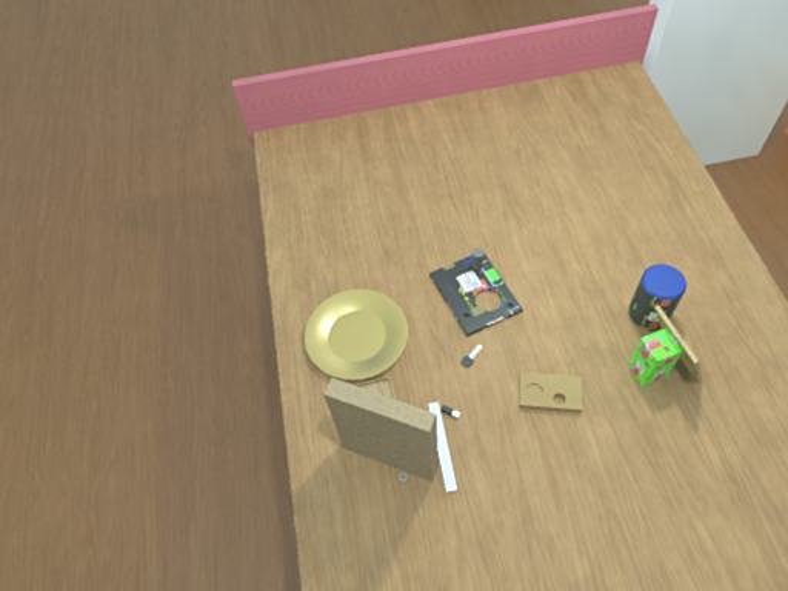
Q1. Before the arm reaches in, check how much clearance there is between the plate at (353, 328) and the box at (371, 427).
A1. ~95 millimeters.

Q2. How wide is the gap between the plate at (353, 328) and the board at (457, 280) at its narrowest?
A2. ~85 millimeters.

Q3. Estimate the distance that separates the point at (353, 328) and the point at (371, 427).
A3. ~306 millimeters.

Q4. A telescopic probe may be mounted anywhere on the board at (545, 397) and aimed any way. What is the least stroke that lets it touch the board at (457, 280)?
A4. ~110 millimeters.

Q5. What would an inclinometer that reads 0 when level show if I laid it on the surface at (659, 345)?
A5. ~1°.

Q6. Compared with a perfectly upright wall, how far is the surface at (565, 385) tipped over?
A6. ~89°.

